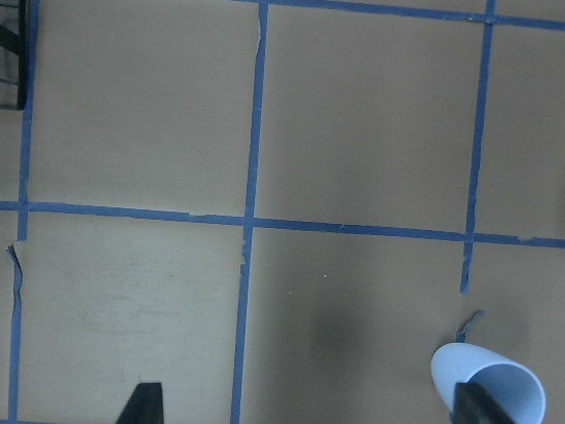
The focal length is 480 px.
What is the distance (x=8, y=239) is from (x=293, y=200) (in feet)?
1.013

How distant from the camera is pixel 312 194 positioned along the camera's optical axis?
1.699 feet

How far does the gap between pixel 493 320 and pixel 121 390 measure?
416 mm

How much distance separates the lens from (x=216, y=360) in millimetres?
514

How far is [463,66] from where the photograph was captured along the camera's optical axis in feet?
1.721

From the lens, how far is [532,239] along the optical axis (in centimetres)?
53.0

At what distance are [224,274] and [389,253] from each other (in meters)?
0.182

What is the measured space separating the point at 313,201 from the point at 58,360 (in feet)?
1.073

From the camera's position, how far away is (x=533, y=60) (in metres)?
0.528

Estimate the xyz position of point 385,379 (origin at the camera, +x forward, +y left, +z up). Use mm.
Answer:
(524, -114, -185)

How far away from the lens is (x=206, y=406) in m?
0.514

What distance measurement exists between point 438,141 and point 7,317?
0.504m

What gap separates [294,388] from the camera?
519 mm

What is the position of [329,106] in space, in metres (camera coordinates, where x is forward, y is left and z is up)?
(0.518, -0.050, 0.114)

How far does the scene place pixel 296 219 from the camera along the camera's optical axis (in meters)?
0.517

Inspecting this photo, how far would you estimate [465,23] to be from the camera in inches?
20.63

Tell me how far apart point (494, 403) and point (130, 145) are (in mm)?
455

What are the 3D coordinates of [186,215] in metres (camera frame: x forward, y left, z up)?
(0.511, 0.104, -0.003)
